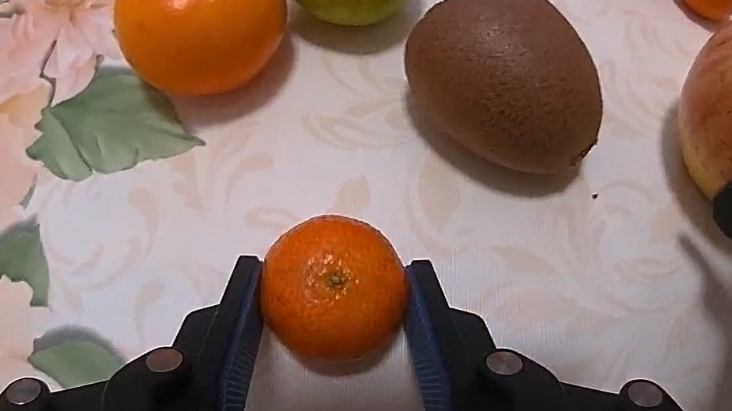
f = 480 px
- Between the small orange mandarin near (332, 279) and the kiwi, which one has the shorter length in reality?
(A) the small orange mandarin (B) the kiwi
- A
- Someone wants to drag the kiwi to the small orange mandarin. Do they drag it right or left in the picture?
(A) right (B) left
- B
